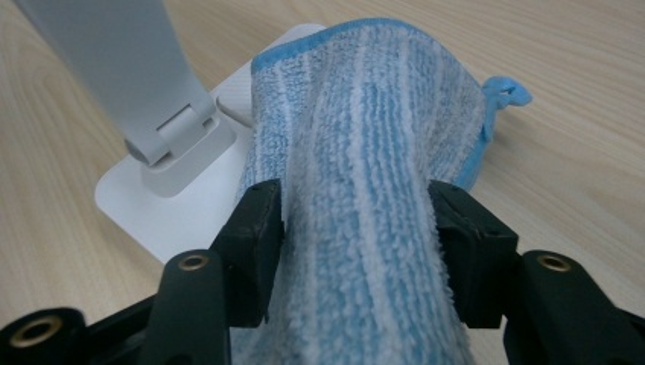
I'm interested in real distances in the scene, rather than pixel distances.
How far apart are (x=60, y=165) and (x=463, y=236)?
0.685 ft

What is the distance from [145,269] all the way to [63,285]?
0.035 m

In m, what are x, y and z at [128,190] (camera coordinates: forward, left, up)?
(0.169, 0.100, -0.004)

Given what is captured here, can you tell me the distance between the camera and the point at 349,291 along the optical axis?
6.4 centimetres

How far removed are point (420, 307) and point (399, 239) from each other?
1.4 centimetres

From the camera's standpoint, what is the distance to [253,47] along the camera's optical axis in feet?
0.782

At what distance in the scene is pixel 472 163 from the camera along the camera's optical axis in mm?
148

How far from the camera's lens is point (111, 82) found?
0.382 feet

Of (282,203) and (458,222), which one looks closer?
(458,222)

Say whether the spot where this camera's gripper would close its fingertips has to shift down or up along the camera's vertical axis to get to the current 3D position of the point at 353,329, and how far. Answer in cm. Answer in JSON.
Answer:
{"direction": "down", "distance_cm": 2.0}

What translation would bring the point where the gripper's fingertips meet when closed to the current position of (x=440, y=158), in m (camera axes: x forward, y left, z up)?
(0.017, -0.038, 0.016)

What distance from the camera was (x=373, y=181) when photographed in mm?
80

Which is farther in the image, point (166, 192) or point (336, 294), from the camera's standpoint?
point (166, 192)

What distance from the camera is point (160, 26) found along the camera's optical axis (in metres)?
0.119

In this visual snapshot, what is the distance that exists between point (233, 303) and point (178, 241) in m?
0.095

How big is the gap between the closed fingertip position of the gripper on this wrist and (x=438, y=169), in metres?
0.043

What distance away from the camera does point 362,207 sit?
0.075 metres

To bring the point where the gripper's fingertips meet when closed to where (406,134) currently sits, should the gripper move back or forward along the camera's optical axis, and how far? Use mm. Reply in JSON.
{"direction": "back", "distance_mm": 20}

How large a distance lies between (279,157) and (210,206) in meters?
0.062

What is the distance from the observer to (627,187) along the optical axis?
0.163 metres

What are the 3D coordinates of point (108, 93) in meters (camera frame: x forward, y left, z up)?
(0.117, 0.076, 0.032)

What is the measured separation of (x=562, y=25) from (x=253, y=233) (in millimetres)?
289

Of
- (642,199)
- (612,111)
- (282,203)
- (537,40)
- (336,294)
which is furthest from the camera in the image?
(537,40)

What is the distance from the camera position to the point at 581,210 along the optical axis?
0.157 meters

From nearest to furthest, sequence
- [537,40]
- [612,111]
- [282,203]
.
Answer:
[282,203] → [612,111] → [537,40]

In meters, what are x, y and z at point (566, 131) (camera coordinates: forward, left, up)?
(0.185, -0.138, 0.029)

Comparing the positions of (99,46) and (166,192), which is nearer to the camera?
(99,46)
